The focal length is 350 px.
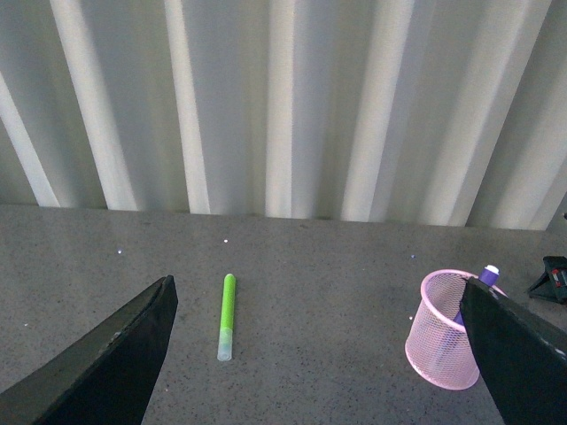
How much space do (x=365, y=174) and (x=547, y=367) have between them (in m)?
0.564

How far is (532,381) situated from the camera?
7.5 centimetres

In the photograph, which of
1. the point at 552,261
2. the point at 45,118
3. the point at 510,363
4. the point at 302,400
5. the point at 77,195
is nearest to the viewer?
the point at 510,363

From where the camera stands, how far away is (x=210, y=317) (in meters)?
0.454

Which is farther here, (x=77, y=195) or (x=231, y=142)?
(x=77, y=195)

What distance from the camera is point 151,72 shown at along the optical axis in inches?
22.42

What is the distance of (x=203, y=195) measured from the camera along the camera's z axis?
25.31 inches

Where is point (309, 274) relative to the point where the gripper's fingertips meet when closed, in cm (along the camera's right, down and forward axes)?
(3.1, 6.4, 43.5)

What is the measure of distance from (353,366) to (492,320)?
1.143 feet

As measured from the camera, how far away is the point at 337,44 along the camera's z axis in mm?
526

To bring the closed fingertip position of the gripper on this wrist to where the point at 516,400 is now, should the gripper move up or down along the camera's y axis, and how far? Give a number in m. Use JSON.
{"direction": "down", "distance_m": 0.020}

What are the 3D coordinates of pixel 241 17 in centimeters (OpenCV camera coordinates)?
(-6.1, -29.3, 51.3)

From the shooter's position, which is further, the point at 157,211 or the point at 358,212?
the point at 157,211

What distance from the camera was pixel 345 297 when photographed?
497 millimetres

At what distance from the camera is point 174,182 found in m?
0.688

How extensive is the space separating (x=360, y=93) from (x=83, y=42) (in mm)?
413

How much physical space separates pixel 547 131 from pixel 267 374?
1.912 ft

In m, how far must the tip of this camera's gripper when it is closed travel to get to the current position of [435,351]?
0.329

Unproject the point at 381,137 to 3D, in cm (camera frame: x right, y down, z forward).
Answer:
(15.9, -13.0, 57.3)

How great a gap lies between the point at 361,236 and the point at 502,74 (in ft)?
1.067

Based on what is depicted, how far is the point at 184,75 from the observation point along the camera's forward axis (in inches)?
20.42

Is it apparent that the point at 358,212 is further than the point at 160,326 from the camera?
Yes

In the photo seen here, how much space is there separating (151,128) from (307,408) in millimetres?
513

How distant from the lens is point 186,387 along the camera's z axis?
37.1 cm

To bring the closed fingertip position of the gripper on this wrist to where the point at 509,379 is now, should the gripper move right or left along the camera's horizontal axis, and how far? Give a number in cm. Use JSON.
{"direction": "right", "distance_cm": 4.4}

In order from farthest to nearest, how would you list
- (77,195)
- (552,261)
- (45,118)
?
(77,195)
(45,118)
(552,261)

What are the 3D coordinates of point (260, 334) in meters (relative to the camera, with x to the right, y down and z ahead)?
(-0.029, 0.143, 0.434)
